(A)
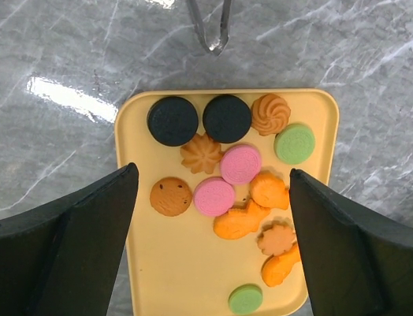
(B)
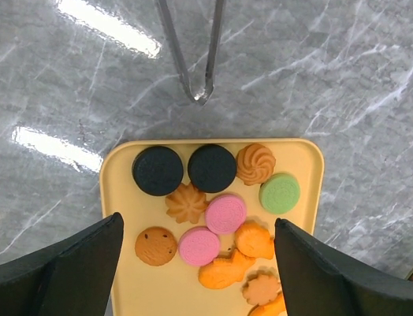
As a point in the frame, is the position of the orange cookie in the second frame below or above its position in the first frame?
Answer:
below
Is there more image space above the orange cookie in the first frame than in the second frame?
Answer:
no
